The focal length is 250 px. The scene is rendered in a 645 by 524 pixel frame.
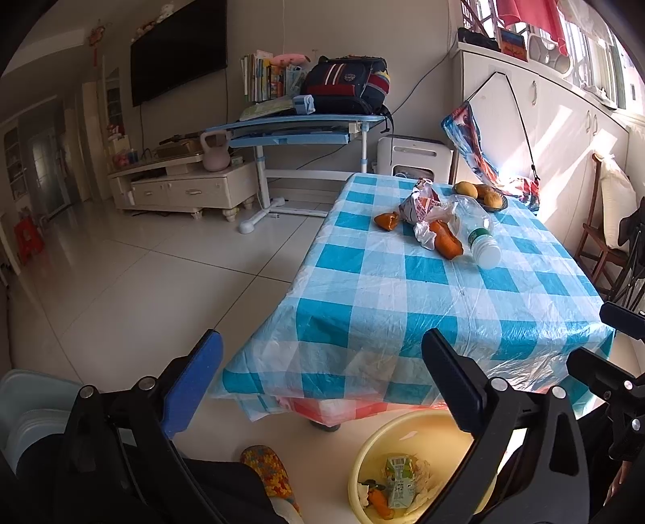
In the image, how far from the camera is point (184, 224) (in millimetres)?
1436

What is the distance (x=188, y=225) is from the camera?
4.630 feet

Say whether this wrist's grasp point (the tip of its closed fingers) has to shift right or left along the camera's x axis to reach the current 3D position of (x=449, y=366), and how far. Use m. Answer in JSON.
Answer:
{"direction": "right", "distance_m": 0.049}

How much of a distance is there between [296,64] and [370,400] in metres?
1.48

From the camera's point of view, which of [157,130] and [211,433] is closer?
[211,433]

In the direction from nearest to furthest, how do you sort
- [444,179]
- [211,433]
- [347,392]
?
[347,392] < [211,433] < [444,179]

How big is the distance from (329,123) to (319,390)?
2.949 feet

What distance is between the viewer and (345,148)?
1277mm

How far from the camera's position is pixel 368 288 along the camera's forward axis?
26.8cm

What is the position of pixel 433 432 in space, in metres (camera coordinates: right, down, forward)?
(0.193, 0.292, 0.320)

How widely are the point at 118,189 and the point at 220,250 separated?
156.2 cm

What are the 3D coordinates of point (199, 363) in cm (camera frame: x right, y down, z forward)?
(-4.8, 4.0, 8.4)

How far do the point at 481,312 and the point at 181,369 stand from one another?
0.27m

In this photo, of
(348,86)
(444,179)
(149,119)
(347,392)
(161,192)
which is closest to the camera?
(347,392)

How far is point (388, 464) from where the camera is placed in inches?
14.33

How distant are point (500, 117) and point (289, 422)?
135.6 cm

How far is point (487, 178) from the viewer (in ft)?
2.91

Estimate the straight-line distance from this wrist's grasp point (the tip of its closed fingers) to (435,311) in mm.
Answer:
155

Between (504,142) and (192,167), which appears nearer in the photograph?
(504,142)

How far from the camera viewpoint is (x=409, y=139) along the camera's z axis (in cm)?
99.8

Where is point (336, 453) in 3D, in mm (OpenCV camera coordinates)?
(35, 430, 436)

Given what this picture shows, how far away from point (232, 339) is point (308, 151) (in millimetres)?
1127

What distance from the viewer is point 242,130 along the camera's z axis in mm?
1002

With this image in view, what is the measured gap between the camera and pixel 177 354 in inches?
26.12

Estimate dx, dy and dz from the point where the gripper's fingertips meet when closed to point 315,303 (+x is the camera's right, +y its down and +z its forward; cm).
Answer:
(-0.6, 0.7, 12.0)

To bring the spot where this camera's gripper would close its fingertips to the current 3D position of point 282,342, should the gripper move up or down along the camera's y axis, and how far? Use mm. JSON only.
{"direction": "down", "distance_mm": 54}

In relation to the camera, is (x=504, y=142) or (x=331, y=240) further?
(x=504, y=142)
